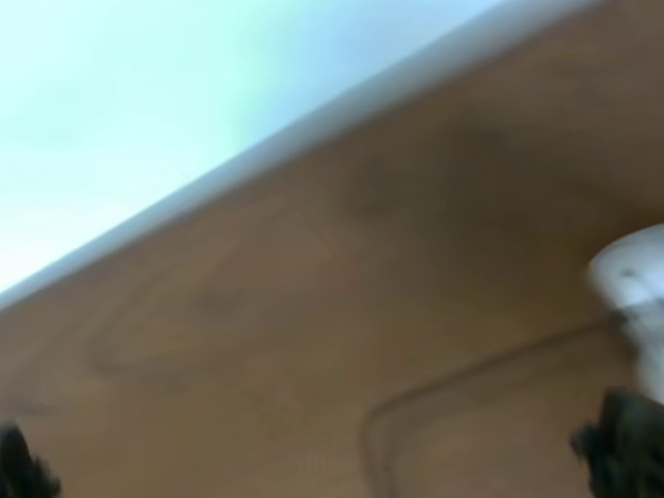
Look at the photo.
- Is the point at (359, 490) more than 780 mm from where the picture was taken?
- No
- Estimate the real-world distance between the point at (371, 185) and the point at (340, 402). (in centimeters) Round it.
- Approximately 15 cm.
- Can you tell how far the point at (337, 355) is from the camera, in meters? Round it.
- Estimated at 0.37 m.
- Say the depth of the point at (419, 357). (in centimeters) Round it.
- Maybe 35 cm.
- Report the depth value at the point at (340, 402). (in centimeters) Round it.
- Around 36 cm.
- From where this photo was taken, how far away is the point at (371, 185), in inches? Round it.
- I'd say 16 in.
